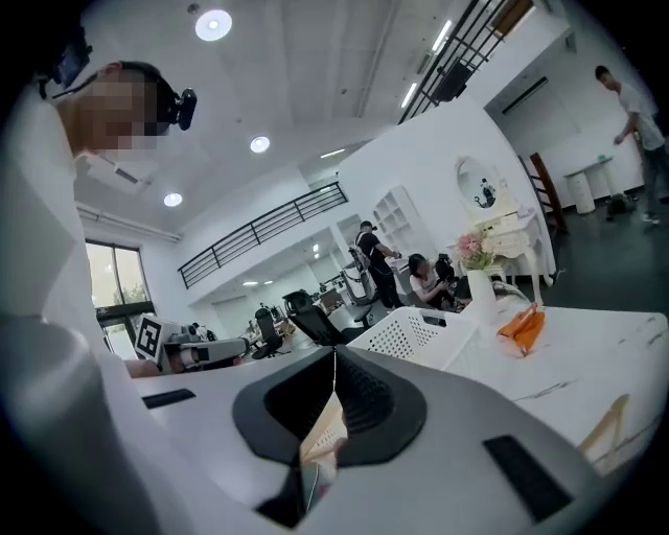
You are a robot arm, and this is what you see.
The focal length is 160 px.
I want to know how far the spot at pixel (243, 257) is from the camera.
4.11 metres

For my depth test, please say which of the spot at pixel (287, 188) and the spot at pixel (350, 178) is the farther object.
the spot at pixel (287, 188)

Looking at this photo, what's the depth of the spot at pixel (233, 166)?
3.78 metres

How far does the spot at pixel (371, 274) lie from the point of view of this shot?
2.29 metres

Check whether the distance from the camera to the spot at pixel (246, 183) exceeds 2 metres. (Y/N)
Y

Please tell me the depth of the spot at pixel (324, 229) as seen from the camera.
4.41 metres

